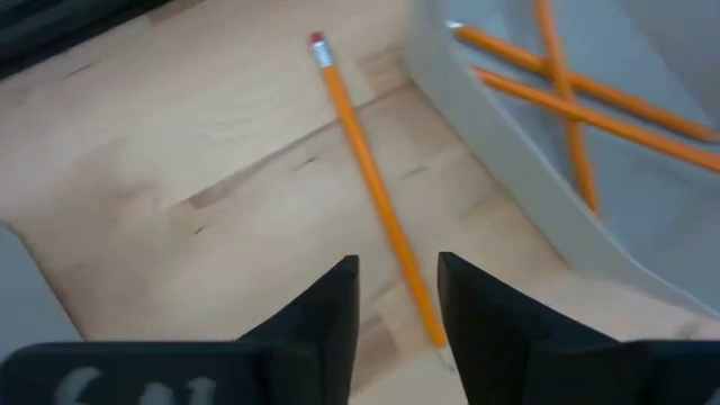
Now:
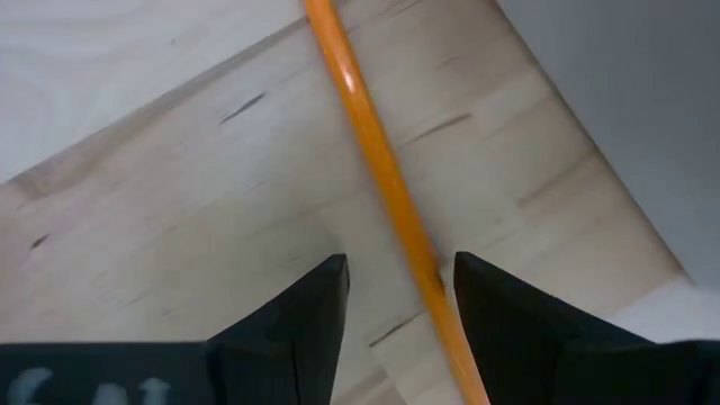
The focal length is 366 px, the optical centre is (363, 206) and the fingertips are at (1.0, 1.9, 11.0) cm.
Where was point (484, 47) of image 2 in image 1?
[432, 132]
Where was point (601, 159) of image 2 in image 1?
[503, 191]
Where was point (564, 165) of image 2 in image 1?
[481, 195]
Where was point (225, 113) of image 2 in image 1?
[295, 166]
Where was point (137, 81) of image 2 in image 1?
[254, 150]
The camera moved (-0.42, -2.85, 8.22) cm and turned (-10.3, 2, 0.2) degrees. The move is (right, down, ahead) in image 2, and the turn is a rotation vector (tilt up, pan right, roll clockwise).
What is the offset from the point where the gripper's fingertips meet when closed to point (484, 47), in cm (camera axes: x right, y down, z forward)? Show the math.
Match in image 1: (432, 132)
Lens distortion: small
Corrected for the turn = (432, 132) rotated by (10.3, -2, -0.2) degrees = (422, 61)
Shift in x = 422 - 484 = -62 px
Pixels from centre = 422 - 363 = 59 px
Depth = (focal length * move right - pixels from centre * move ahead) / shift = (366 * (-0.42) - 59 * 8.22) / (-62) = (-153.72 - 484.98) / (-62) = -638.7 / (-62) = 10.3 cm
Right of the camera = (x - centre x) * depth / focal length = (484 - 363) * 10.3 / 366 = 3.4 cm
Down from the camera = (y - centre y) * depth / focal length = (47 - 206) * 10.3 / 366 = -4.5 cm
From the fingertips = (right, down, depth) - fingertips = (3.4, -4.5, 10.3) - (1.0, 1.9, 11.0) = (2.4, -6.4, -0.7) cm
If I closed now, would that point be between the fingertips? no
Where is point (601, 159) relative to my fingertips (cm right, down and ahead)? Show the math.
Match in image 1: (503, 191)
Lens distortion: small
Corrected for the turn = (503, 191) rotated by (10.3, -2, -0.2) degrees = (491, 124)
Shift in x = 491 - 601 = -110 px
Pixels from centre = 491 - 363 = 128 px
Depth = (focal length * move right - pixels from centre * move ahead) / shift = (366 * (-0.42) - 128 * 8.22) / (-110) = (-153.72 - 1052.16) / (-110) = -1205.88 / (-110) = 11.0 cm
Right of the camera = (x - centre x) * depth / focal length = (601 - 363) * 11.0 / 366 = 7.2 cm
Down from the camera = (y - centre y) * depth / focal length = (159 - 206) * 11.0 / 366 = -1.4 cm
From the fingertips = (right, down, depth) - fingertips = (7.2, -1.4, 11.0) - (1.0, 1.9, 11.0) = (6.2, -3.3, 0.0) cm
If I closed now, would that point be between the fingertips? no
